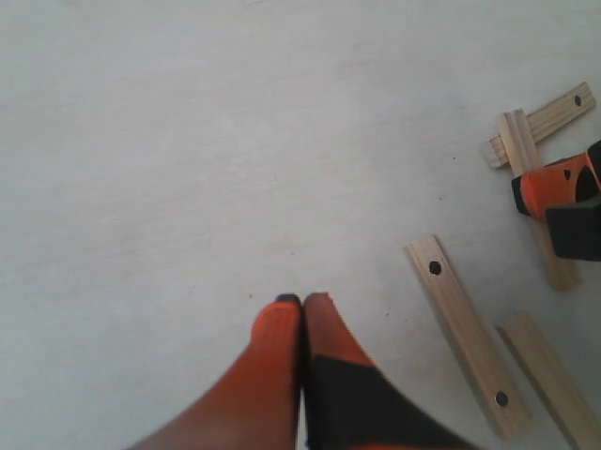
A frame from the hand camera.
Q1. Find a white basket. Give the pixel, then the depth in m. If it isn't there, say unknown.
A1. unknown

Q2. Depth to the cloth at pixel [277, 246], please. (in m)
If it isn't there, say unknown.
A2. unknown

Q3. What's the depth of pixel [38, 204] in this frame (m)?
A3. About 0.232 m.

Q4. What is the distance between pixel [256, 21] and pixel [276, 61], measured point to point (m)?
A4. About 0.031 m.

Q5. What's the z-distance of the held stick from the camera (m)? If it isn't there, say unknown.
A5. About 0.306 m.

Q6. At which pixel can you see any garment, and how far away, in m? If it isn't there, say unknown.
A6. unknown

